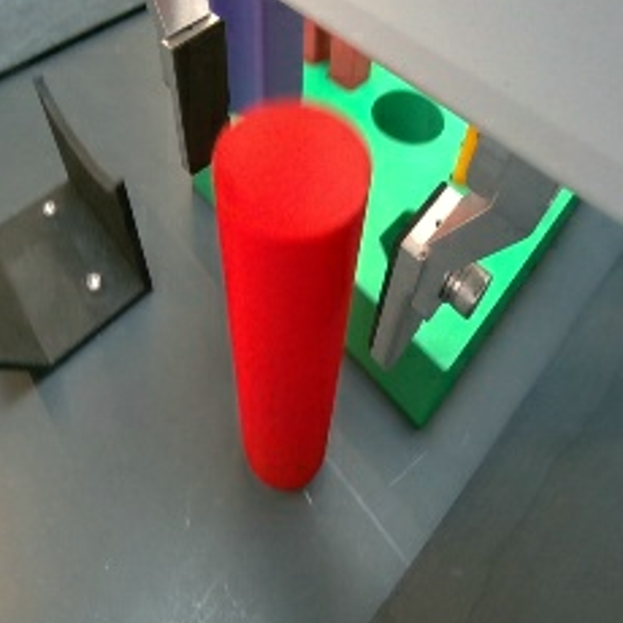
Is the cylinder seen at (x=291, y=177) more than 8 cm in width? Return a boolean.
False
